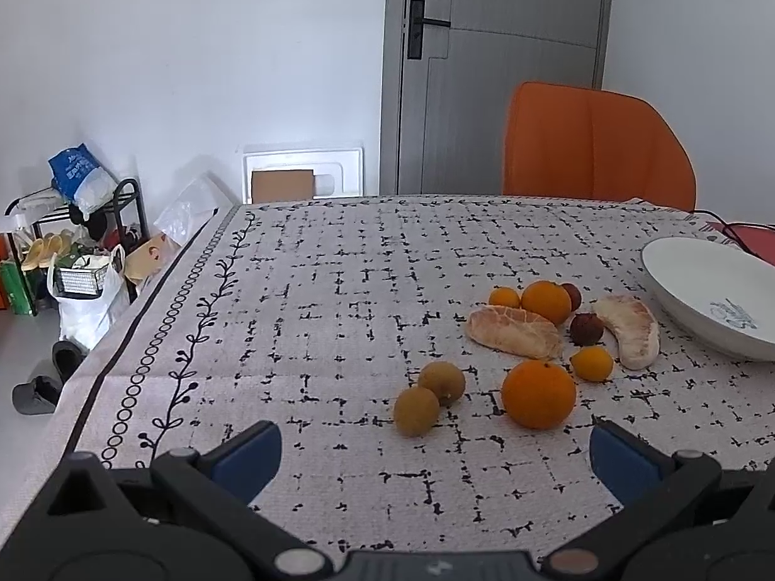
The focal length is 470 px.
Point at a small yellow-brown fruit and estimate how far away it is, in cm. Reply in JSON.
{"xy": [441, 377], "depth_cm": 27.4}
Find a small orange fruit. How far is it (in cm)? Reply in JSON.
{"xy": [538, 392], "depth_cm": 25.6}
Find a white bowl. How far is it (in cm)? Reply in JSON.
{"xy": [731, 298], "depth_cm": 41.5}
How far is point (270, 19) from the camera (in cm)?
138.1
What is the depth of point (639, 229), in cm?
55.7
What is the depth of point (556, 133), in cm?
84.4
